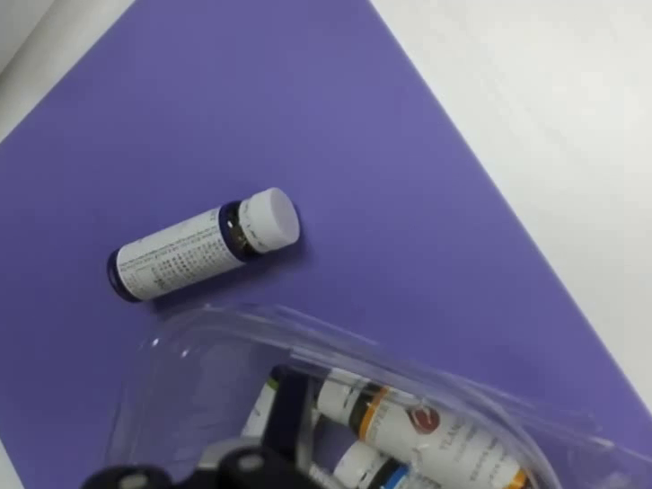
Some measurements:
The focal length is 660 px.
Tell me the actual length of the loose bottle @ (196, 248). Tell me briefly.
About 8.3 cm, I think.
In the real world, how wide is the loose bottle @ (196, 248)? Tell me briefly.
Around 2.5 cm, I'd say.
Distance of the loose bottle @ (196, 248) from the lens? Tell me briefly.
Roughly 25.6 cm from the viewpoint.
